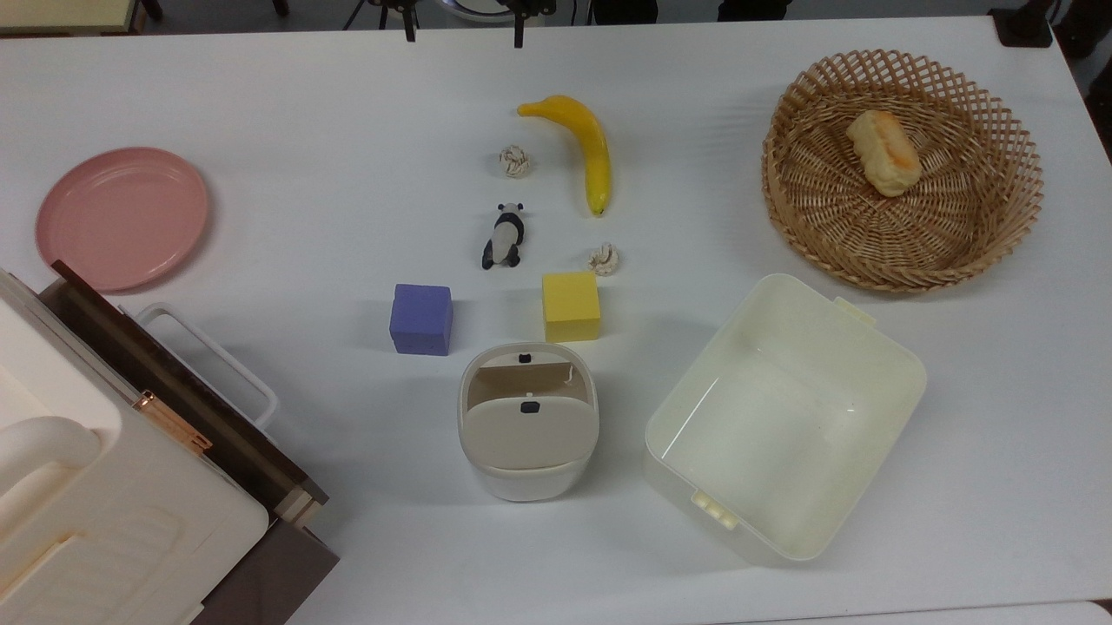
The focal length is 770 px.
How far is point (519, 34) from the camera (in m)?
0.662
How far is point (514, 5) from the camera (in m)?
0.629
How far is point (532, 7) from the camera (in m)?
0.637
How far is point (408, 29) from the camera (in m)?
0.660
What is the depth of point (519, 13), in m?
0.636
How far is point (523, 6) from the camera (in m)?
0.630
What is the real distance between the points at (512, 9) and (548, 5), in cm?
3.0
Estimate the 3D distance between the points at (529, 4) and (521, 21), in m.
0.021
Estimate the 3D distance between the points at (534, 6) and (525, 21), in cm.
1.9
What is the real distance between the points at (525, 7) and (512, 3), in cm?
1.2
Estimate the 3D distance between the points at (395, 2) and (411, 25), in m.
0.031
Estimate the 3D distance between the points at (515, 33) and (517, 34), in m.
0.002
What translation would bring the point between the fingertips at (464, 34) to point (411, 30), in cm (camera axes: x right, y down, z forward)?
-4.3, 0.3, -1.7
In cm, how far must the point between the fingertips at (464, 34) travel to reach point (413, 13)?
4.7
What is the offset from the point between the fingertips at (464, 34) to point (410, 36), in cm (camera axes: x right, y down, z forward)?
-4.5, 0.6, -1.4
